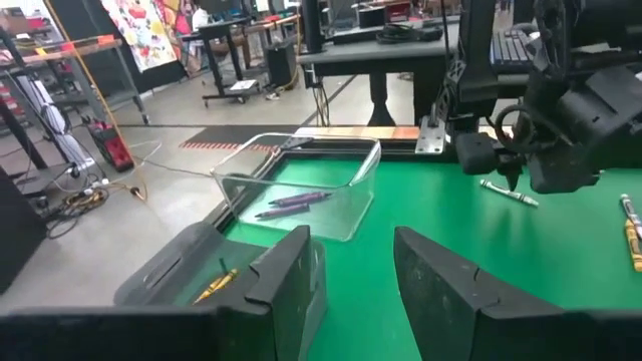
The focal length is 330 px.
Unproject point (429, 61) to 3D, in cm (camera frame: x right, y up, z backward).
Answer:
(28.0, 32.2, -85.6)

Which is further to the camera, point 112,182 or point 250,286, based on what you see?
point 112,182

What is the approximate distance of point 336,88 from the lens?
158.99 inches

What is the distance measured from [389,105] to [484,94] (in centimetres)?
277.2

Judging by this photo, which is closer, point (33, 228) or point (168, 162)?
point (33, 228)

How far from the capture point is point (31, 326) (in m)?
0.035

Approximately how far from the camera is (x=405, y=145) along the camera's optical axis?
2.216ft

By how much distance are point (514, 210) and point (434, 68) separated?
524 millimetres

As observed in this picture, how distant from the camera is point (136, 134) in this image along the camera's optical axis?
380.5 cm

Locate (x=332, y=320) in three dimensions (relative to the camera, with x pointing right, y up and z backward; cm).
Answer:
(1.0, -15.3, -36.2)

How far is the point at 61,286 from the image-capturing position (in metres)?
1.788

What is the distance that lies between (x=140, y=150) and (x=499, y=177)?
11.804ft

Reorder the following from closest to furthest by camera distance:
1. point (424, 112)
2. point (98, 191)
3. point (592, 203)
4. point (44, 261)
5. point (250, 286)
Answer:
point (250, 286), point (592, 203), point (424, 112), point (44, 261), point (98, 191)

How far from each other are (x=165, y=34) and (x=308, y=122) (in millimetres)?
3517

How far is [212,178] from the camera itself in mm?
2593

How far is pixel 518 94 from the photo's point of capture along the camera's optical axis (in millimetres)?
808

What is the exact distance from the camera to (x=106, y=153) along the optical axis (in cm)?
293.8

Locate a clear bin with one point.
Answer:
(300, 191)
